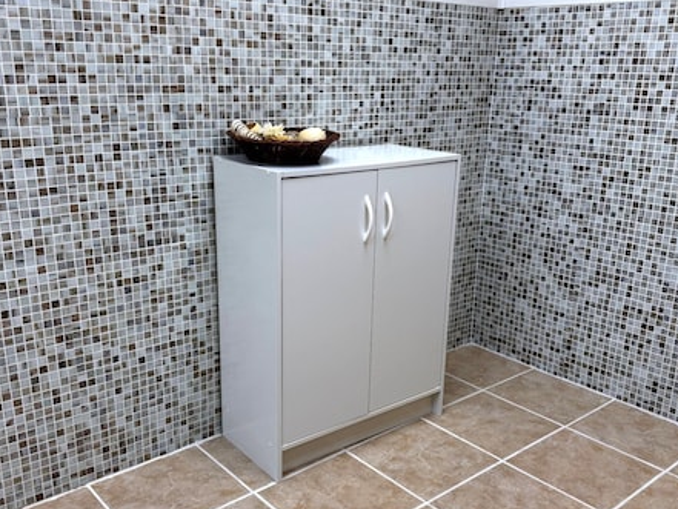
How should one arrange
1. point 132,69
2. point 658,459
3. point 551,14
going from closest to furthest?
1. point 132,69
2. point 658,459
3. point 551,14

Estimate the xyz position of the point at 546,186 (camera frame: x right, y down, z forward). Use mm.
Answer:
(836, -272, 2900)

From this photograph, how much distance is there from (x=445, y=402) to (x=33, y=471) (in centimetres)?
147

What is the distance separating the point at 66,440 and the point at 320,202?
103cm

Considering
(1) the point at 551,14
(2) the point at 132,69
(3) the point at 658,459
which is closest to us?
(2) the point at 132,69

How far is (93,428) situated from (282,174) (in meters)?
0.97

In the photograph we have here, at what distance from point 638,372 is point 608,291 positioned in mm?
328

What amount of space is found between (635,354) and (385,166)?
4.22 feet

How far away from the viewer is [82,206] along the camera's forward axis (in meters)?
1.99

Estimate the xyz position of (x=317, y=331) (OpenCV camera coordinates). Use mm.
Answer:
(-66, 234, 2167)

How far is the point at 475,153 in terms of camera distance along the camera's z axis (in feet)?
10.1

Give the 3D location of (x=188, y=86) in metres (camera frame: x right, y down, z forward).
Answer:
(-0.45, -0.50, 2.13)

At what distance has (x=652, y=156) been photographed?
257cm

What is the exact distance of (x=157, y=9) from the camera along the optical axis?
2023mm

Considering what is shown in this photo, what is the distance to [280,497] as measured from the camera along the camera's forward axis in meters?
2.11

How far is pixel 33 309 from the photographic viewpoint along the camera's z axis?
1.96 m

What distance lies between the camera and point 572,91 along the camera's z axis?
9.08 feet

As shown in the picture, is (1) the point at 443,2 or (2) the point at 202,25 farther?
(1) the point at 443,2

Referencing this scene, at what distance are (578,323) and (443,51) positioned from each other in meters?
1.21

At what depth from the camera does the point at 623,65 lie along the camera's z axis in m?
2.60

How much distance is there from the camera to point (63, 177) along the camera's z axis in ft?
6.39

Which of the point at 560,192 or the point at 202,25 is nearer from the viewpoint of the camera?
the point at 202,25

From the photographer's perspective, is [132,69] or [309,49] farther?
[309,49]
